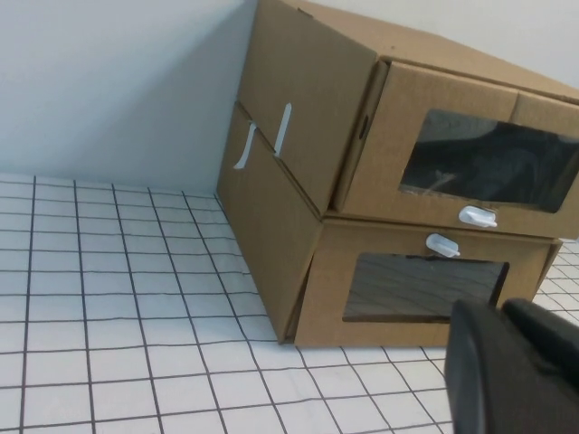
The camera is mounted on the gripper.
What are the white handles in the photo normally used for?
Pulling something open
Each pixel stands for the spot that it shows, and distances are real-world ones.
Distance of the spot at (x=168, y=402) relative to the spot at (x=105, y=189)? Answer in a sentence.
Taking depth into account, the spot at (x=105, y=189) and the spot at (x=168, y=402) are 365 mm apart.
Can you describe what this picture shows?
A brown cabinet-like unit with dark front panels and white handles stands on a pale tiled floor in front of a plain light wall, with a blurry dark gripper part at the lower right.
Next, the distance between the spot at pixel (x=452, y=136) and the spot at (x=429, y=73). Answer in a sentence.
Taking depth into account, the spot at pixel (x=452, y=136) and the spot at (x=429, y=73) are 67 mm apart.
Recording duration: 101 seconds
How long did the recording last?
101 seconds
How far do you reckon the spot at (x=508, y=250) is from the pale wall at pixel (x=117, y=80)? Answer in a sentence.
The spot at (x=508, y=250) and the pale wall at pixel (x=117, y=80) are 488 mm apart.
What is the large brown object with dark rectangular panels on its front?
It looks like a cabinet.
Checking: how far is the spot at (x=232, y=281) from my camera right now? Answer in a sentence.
The range from the camera to the spot at (x=232, y=281) is 591 mm.
